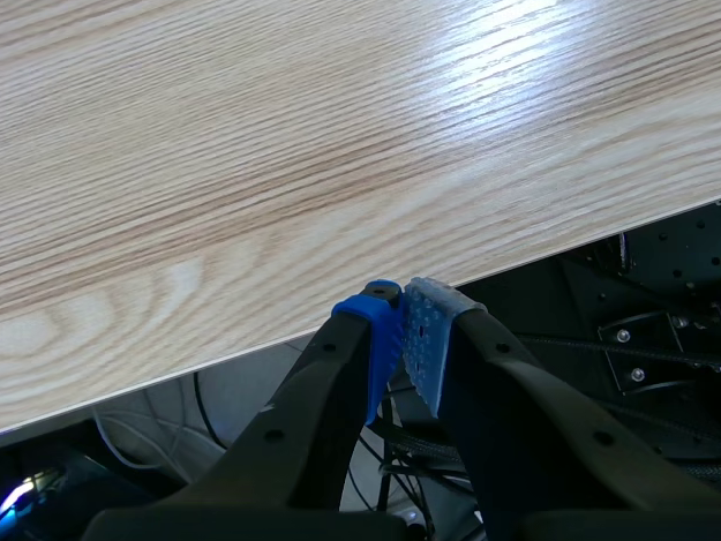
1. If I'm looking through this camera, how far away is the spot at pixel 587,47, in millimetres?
Approximately 143mm.
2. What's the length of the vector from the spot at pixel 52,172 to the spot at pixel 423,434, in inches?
I'd say 11.7in.
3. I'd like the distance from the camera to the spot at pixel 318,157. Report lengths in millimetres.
146mm, roughly.
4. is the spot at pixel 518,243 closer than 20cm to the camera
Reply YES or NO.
YES.
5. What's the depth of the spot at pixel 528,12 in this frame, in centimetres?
14.5cm.
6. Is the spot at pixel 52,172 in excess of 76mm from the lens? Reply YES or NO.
YES.
